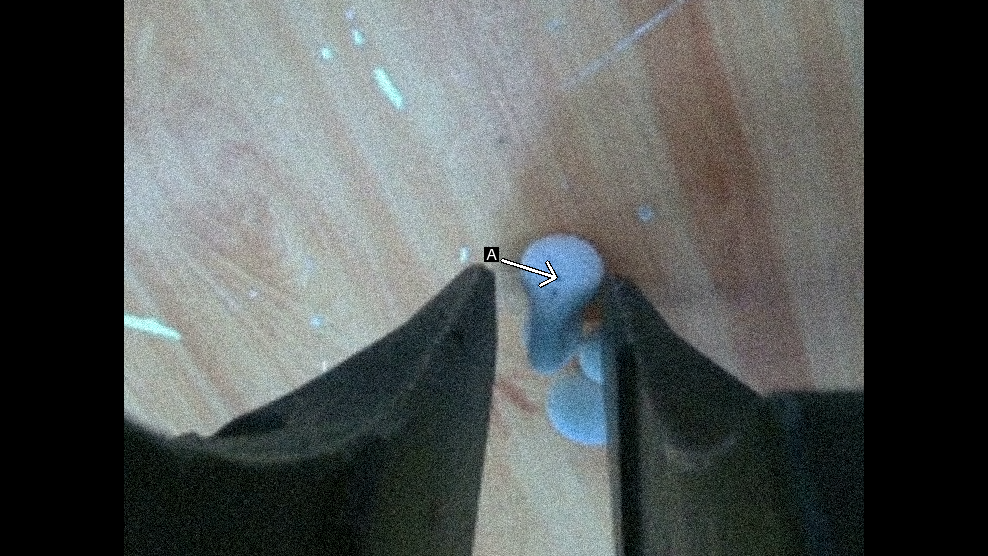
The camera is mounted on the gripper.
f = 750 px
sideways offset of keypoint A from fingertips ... 0.2 cm to the right
